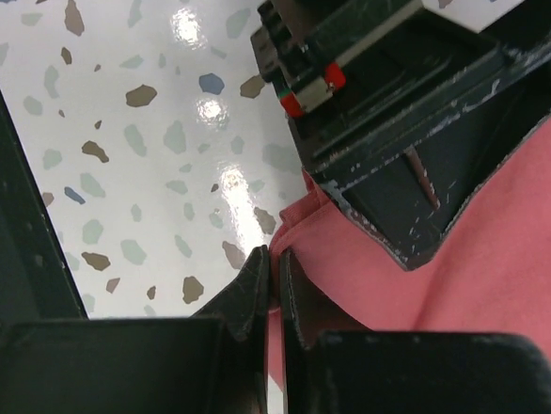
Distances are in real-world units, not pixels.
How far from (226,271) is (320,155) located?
16.5cm

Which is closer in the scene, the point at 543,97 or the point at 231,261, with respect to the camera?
the point at 543,97

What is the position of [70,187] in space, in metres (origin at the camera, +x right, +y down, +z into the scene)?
(-0.136, -0.013, 0.245)

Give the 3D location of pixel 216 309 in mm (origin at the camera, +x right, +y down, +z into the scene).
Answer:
(-14, 24, 86)

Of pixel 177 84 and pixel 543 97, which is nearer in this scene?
pixel 543 97

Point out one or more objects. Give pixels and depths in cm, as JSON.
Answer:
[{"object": "pink cloth", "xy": [495, 263], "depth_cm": 19.6}]

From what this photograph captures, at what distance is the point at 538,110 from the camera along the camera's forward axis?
0.324 feet

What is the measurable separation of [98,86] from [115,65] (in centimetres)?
1.7

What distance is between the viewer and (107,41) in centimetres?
22.7

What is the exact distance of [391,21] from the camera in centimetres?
10.6

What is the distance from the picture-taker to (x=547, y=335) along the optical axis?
202 mm

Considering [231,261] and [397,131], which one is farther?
[231,261]

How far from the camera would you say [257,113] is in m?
0.224

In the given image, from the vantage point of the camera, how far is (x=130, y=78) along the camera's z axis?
229 mm

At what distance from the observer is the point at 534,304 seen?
7.84 inches

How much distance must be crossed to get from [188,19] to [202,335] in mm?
227

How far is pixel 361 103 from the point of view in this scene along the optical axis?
0.312 feet

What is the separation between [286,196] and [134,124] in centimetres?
10.5
